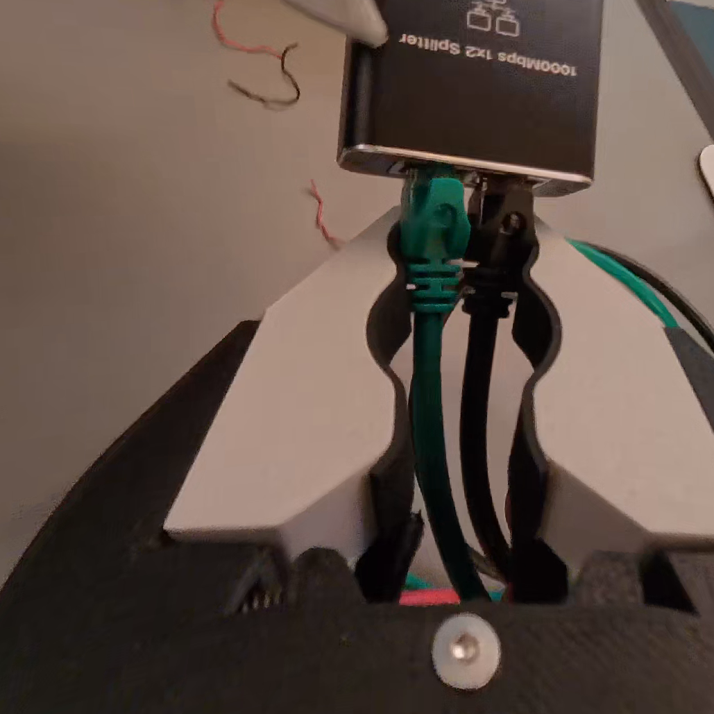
Q1. Depth check: which is nearer the camera, pixel [166, 159] or pixel [402, 479]? Return JSON.
A1. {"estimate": "pixel [402, 479]"}

Q2. Between pixel [402, 592] and pixel [209, 469], which is nearer the lens? Return JSON.
A2. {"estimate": "pixel [209, 469]"}

Q3. How far is pixel [592, 329] from me, looking through this camera? Give it in cm. Return JSON.
A3. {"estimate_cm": 8.7}

Q4. which one closer to camera, pixel [182, 406] or pixel [150, 264]? Return JSON.
A4. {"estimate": "pixel [182, 406]"}

Q5. Estimate the real-world distance between pixel [402, 592] and pixel [166, 159]. Give it in cm. Return JSON.
A5. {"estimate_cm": 22.9}

